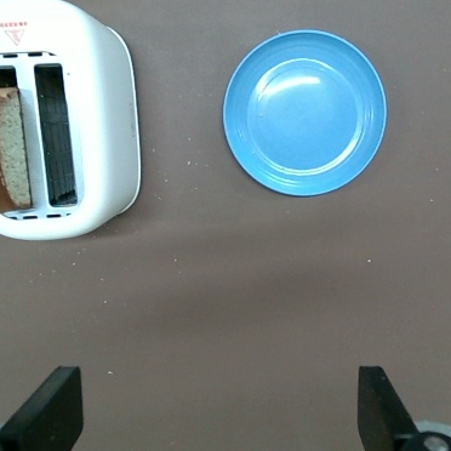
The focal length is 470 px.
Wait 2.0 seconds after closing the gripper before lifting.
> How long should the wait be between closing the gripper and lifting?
2.0 seconds
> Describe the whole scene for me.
The camera looks down on a brownish-grey surface scattered with small pale crumbs. A white toaster holding a slice of bread is partly in view at the left, and an empty blue plate sits at the upper right. Two dark gripper fingers show at the bottom corners.
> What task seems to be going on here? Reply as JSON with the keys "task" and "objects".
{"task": "moving bread between the toaster and the plate", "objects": ["bread", "toaster", "plate"]}
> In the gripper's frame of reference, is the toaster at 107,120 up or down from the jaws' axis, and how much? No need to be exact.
up by 0.11m
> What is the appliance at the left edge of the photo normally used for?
It is used to toast slices of bread.
